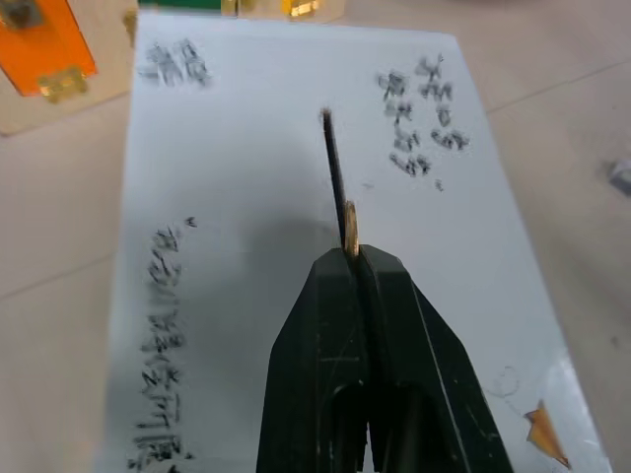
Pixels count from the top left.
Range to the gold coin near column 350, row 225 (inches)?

Looks like 4.2 in.

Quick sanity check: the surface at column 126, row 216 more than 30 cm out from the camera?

no

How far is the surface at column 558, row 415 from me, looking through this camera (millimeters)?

Somewhere near 108 mm.

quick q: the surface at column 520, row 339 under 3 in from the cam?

no

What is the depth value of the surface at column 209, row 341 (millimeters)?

100 mm or so.

